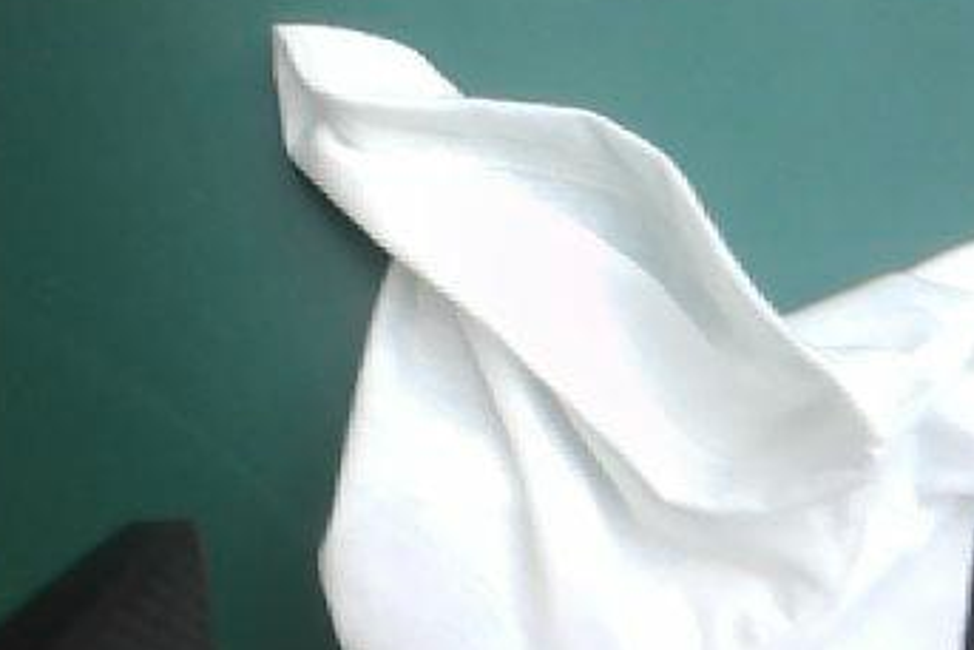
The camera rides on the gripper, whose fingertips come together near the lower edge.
Question: Figure out the distance from the fingertips to the white T-shirt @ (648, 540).
Answer: 7.0 inches

